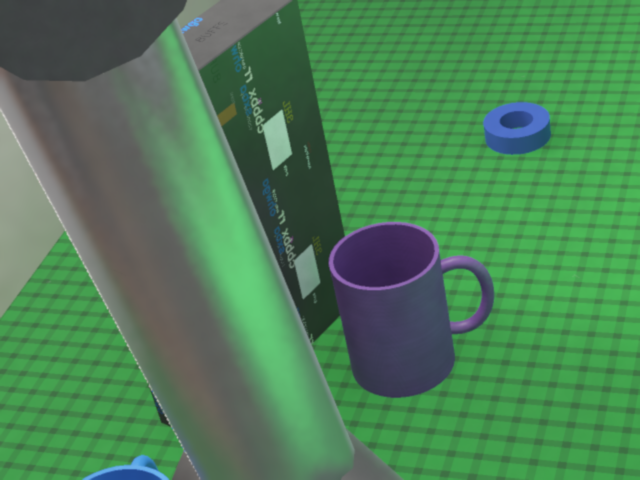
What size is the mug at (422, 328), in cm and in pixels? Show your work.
Physical span ≈ 12.7 cm
Endpoints: (400, 222), (435, 386)
Apparent span = √((435 − 400)² + (386 − 222)²) = 168 px
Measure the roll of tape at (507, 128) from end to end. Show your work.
Physical span ≈ 6.0 cm
Endpoints: (484, 131), (549, 125)
Apparent span = √((549 − 484)² + (131 − 125)²) = 65 px
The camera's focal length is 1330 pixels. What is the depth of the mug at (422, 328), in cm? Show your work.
Distance = focal length × physical span ÷ apparent span = 1330 × 12.7 ÷ 168 = 100.5 cm
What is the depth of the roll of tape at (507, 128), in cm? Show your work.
Distance = focal length × physical span ÷ apparent span = 1330 × 6.0 ÷ 65 = 122.8 cm
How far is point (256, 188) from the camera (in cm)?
97.2
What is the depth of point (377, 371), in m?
1.003
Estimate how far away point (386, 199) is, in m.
1.229
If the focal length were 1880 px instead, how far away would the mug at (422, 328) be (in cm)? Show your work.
Distance = focal length × physical span ÷ apparent span = 1880 × 12.7 ÷ 168 = 142.1 cm
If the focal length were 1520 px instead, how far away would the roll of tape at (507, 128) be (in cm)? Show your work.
Distance = focal length × physical span ÷ apparent span = 1520 × 6.0 ÷ 65 = 140.3 cm
